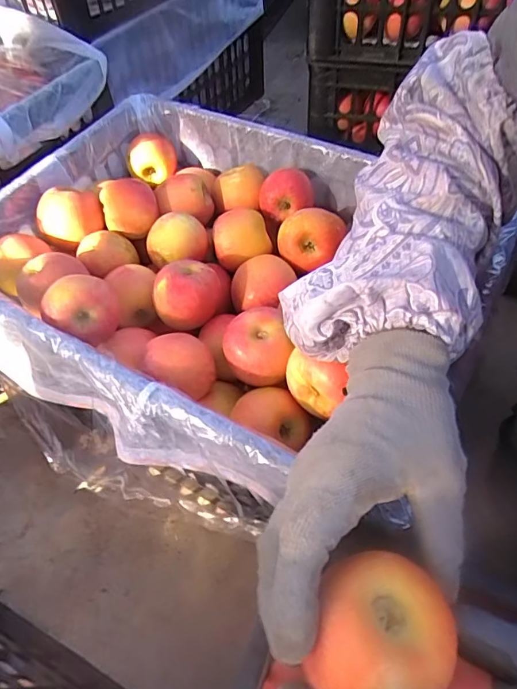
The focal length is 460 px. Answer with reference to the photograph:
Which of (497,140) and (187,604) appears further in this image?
(187,604)

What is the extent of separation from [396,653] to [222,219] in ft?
1.389

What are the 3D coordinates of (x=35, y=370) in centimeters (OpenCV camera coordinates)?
(-19.6, 2.3, 40.7)

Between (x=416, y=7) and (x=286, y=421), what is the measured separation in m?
0.537

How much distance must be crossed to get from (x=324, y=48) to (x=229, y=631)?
2.381ft

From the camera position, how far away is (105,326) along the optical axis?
0.413m

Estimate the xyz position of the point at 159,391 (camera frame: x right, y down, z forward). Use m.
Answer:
(-0.073, 0.035, 0.341)

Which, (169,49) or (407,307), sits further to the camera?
(169,49)

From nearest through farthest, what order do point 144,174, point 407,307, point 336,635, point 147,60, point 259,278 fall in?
point 336,635
point 407,307
point 259,278
point 144,174
point 147,60

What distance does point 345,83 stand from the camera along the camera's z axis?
2.164 feet

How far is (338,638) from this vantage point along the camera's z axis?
18.1 cm

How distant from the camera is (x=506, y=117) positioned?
0.285 meters

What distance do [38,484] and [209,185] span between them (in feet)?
1.439

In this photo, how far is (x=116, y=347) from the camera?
41.8 centimetres

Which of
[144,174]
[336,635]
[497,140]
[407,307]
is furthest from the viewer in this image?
[144,174]

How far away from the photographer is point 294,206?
51.3 cm

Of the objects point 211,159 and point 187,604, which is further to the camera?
point 211,159

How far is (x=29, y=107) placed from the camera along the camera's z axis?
0.590 m

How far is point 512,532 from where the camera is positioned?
23.6 cm

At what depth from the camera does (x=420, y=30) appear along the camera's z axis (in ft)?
1.918

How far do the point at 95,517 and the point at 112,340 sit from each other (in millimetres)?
270

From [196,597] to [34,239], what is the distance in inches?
16.98

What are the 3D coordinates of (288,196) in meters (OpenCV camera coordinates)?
(0.033, -0.164, 0.510)
